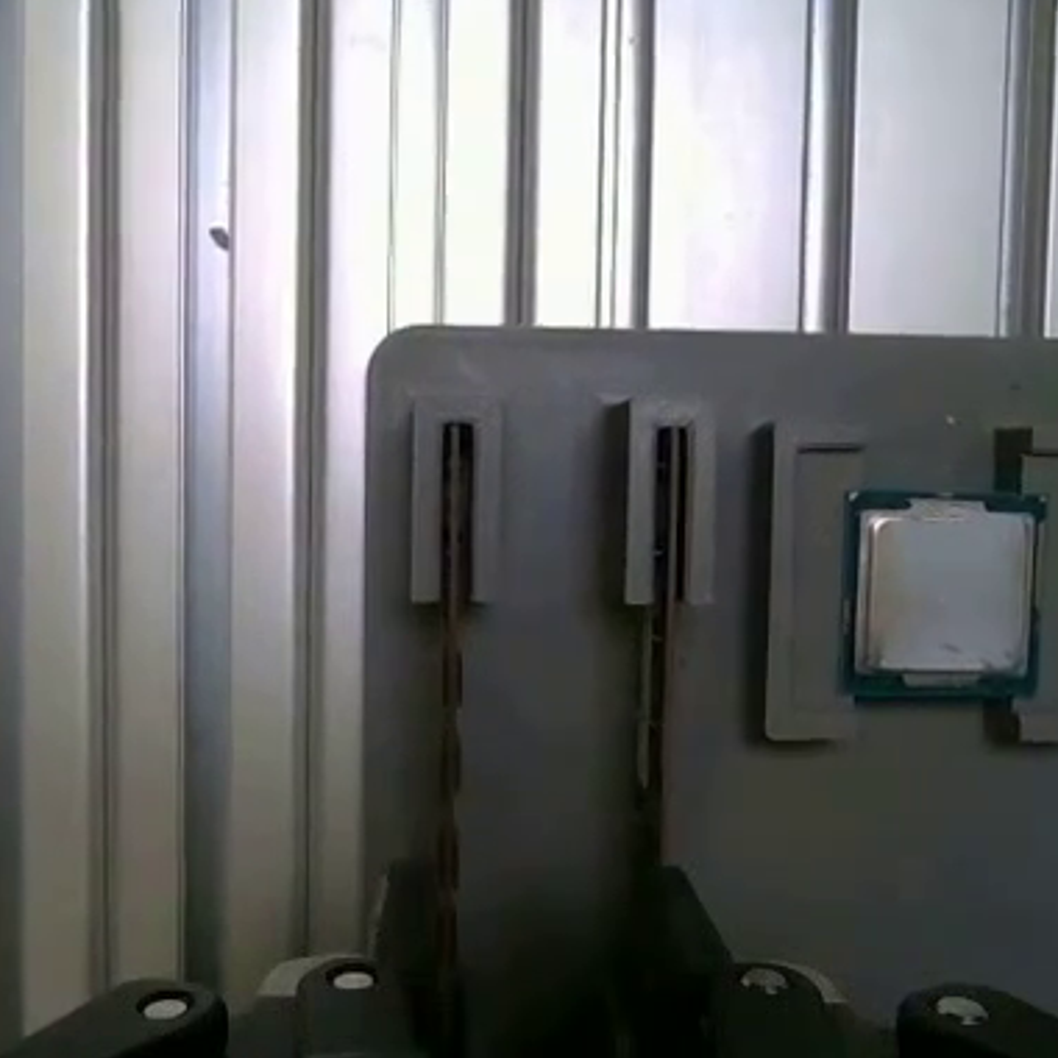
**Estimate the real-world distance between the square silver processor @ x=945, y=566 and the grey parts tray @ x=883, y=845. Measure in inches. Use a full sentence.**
The real-world distance between the square silver processor @ x=945, y=566 and the grey parts tray @ x=883, y=845 is approximately 2.2 in.

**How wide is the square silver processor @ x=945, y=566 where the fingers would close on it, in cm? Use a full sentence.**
From the image, the width of the square silver processor @ x=945, y=566 is estimated at 3.2 cm.

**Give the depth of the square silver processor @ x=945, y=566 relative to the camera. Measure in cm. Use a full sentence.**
Relative to the camera, the square silver processor @ x=945, y=566 sits at a depth of 19.6 cm.

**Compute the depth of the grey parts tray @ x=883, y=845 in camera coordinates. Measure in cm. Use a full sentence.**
Seen from the camera, the grey parts tray @ x=883, y=845 lies at a depth of 21.0 cm.

